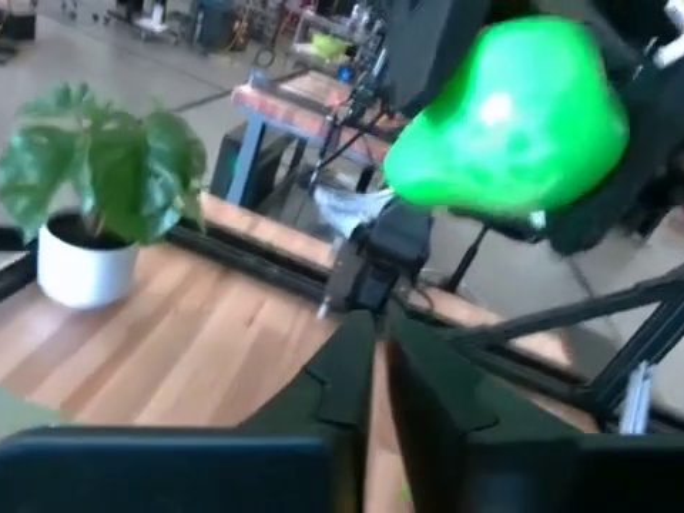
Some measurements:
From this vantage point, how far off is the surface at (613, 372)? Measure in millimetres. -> 627 millimetres
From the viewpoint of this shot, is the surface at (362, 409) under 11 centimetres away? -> yes
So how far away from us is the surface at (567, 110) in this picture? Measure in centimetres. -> 10.1 centimetres
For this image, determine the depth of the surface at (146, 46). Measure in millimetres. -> 5086 millimetres
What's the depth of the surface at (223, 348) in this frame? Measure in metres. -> 0.515 metres
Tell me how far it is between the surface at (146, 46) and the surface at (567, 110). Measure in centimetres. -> 593.0 centimetres
